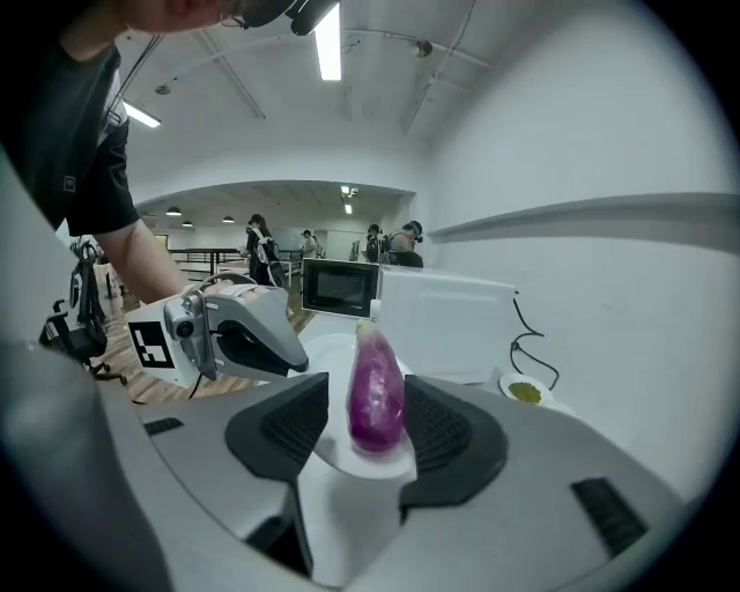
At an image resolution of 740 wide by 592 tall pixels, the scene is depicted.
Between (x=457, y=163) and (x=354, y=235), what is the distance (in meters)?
3.376

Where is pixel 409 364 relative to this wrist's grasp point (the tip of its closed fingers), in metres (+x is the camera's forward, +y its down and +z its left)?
(0.238, 0.099, -0.096)

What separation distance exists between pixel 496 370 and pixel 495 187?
146.2cm

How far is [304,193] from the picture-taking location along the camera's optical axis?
14.006 ft

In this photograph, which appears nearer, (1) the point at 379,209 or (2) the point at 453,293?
(2) the point at 453,293

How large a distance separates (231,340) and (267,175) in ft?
10.136

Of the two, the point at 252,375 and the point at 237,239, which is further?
the point at 237,239

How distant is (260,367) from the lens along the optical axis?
0.149 metres

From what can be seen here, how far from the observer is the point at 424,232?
103.64 inches

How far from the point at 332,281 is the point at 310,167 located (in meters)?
2.459

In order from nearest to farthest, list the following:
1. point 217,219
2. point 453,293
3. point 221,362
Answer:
point 221,362, point 453,293, point 217,219

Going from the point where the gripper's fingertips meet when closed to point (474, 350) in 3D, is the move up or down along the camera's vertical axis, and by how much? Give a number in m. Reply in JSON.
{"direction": "down", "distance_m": 0.076}

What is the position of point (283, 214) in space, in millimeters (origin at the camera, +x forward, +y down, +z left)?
(4325, -2159, 2311)

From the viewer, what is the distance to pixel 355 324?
724 mm

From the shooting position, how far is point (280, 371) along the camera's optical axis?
0.483 ft

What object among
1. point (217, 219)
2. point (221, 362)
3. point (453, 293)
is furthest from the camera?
point (217, 219)

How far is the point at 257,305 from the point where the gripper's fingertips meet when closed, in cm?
11.0

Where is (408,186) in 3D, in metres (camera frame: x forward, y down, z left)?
(2.451, -1.657, -0.645)

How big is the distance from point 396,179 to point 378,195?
78.30 inches

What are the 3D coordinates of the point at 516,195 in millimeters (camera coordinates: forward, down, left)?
(930, -693, -1067)

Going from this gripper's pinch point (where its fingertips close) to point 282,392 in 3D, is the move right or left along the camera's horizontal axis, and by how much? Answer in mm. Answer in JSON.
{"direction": "left", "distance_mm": 31}

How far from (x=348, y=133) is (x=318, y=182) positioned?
36.97 inches

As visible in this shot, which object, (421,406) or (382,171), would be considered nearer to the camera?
(421,406)

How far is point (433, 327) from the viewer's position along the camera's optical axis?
32.5 cm

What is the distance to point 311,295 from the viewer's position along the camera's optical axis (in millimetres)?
801

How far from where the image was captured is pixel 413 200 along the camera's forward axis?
104.51 inches

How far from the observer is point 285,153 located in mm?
2129
